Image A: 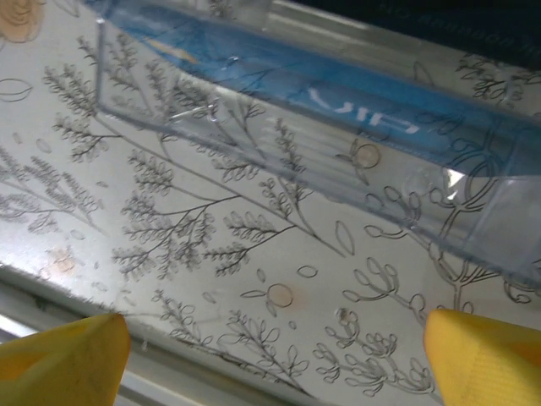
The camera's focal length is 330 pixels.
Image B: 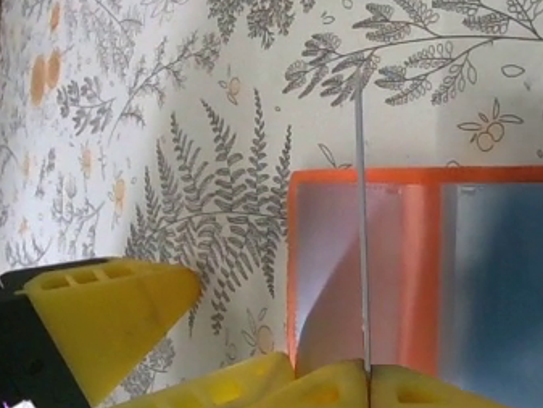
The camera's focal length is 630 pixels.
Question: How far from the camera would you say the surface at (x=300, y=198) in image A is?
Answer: 0.102 metres

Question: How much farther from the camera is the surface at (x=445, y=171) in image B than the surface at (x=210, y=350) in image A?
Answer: 0.032 metres

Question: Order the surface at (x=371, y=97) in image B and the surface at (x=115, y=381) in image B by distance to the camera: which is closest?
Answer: the surface at (x=371, y=97) in image B

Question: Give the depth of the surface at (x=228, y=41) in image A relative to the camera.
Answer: 0.096 metres

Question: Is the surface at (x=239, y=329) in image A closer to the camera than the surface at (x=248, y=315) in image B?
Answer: yes

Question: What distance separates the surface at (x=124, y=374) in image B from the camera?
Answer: 0.264 metres

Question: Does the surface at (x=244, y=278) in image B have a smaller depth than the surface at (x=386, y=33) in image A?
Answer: no

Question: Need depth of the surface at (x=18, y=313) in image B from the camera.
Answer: 0.237 metres

